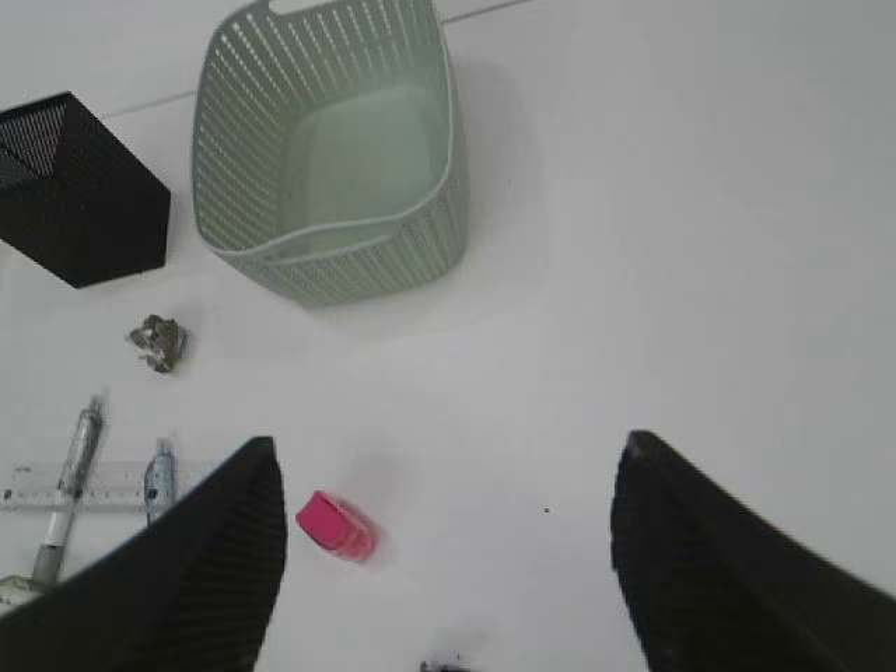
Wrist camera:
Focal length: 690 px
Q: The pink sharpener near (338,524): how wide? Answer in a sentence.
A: Measured across, the pink sharpener near (338,524) comes to 25 mm.
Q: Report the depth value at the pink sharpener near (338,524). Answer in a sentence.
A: The scene depth at the pink sharpener near (338,524) is 340 mm.
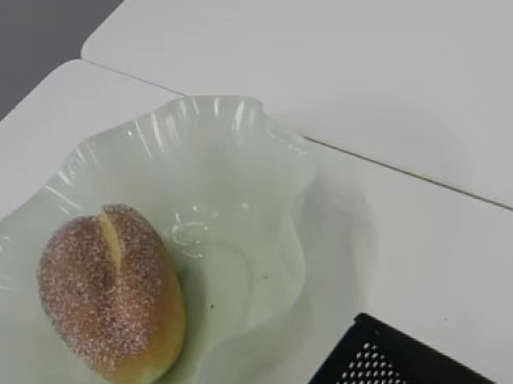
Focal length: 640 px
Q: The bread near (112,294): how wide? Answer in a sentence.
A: Measured across, the bread near (112,294) comes to 64 mm.
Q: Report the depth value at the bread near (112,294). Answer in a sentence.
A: The scene depth at the bread near (112,294) is 305 mm.
